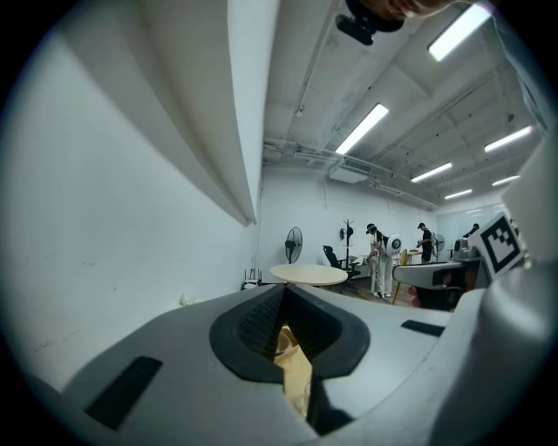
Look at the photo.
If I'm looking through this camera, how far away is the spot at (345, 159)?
2.77m
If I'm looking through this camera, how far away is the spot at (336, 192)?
3.59m
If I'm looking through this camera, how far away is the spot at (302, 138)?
2.51m
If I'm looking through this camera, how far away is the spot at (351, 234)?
3.22m
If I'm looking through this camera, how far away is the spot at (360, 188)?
3.77m
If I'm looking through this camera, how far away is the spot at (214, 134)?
0.37m
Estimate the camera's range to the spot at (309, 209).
3.38m
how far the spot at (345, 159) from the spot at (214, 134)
3.20m
